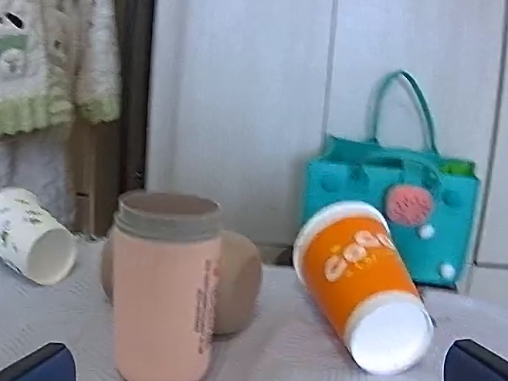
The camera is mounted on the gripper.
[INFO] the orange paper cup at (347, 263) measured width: 71 millimeters.
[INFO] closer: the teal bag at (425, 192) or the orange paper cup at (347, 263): The orange paper cup.
